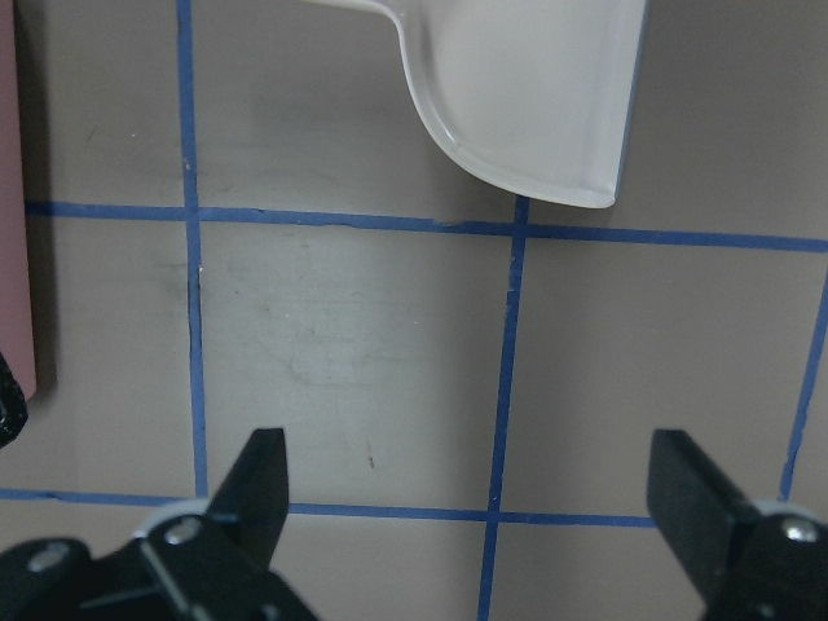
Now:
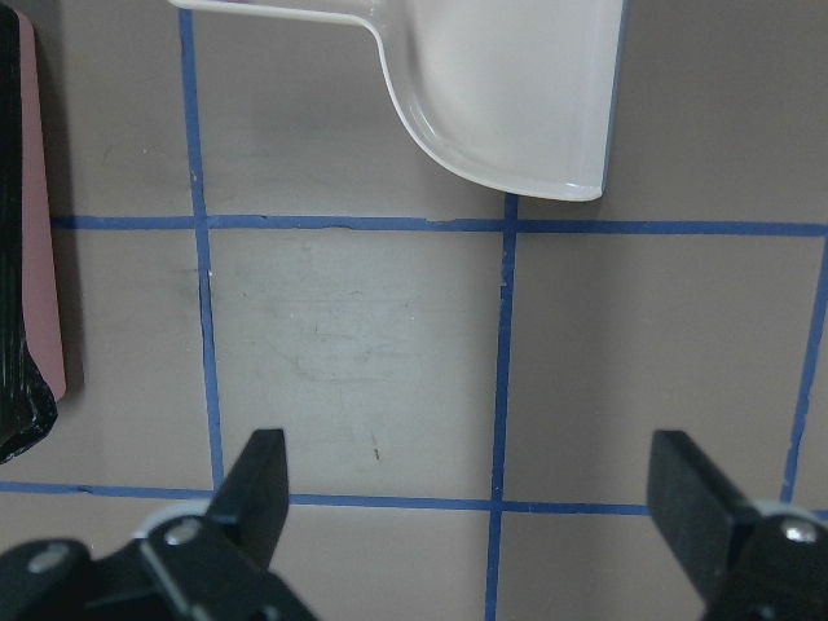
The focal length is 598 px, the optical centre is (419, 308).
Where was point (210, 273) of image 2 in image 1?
[200, 269]
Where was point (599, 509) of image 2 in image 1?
[597, 520]
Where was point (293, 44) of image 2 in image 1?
[299, 28]
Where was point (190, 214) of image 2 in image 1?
[181, 204]
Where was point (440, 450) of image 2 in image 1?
[438, 460]
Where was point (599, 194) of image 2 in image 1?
[612, 202]
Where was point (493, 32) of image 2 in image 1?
[511, 28]
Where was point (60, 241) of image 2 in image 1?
[35, 228]
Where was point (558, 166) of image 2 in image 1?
[571, 170]
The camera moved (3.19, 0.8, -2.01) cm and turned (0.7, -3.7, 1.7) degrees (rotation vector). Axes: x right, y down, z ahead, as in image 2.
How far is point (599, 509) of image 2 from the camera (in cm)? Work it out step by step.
In image 1: (597, 520)
Lens distortion: small
Corrected for the turn = (597, 520) rotated by (-0.7, 3.7, -1.7) degrees = (647, 527)
Shift in x = 647 - 599 = 48 px
Pixels from centre = 647 - 419 = 228 px
Depth = (focal length * move right - pixels from centre * move ahead) / shift = (598 * 3.19 - 228 * (-2.01)) / 48 = (1907.62 - (-458.28)) / 48 = 2365.9 / 48 = 49.3 cm
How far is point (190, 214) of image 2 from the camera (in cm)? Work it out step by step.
In image 1: (181, 204)
Lens distortion: small
Corrected for the turn = (181, 204) rotated by (-0.7, 3.7, -1.7) degrees = (222, 220)
Shift in x = 222 - 190 = 32 px
Pixels from centre = 222 - 419 = -197 px
Depth = (focal length * move right - pixels from centre * move ahead) / shift = (598 * 3.19 - (-197) * (-2.01)) / 32 = (1907.62 - 395.97) / 32 = 1511.65 / 32 = 47.2 cm
